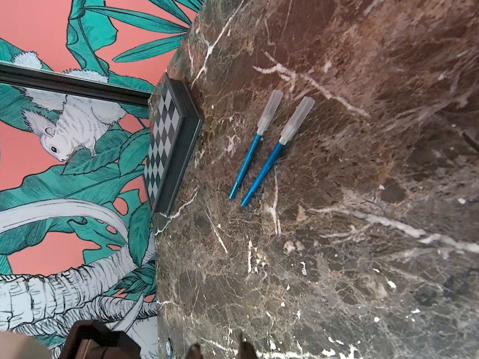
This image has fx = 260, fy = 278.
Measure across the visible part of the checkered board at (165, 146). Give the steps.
Real size ≈ 24.0 cm
Edges: (148, 199), (186, 86)
Apparent size = √((186 − 148)² + (199 − 86)²) = 119 px
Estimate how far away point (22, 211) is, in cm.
61.5
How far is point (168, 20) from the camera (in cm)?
51.2
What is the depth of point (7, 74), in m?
0.61
